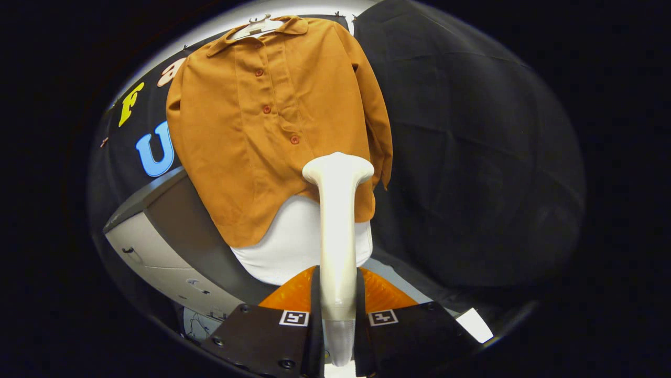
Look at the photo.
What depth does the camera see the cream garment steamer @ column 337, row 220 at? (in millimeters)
It's roughly 142mm from the lens.
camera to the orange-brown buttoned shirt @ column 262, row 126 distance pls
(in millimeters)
It's 270mm away.
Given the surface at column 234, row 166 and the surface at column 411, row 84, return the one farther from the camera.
My answer is the surface at column 411, row 84.
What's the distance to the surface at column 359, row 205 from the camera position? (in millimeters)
Roughly 366mm.
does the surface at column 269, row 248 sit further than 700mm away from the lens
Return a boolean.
False
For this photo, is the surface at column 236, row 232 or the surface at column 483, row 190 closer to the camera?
That would be the surface at column 236, row 232.
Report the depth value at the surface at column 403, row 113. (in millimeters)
The surface at column 403, row 113 sits about 680mm away.
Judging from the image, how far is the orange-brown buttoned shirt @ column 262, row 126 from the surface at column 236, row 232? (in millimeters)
I'd say 248mm.
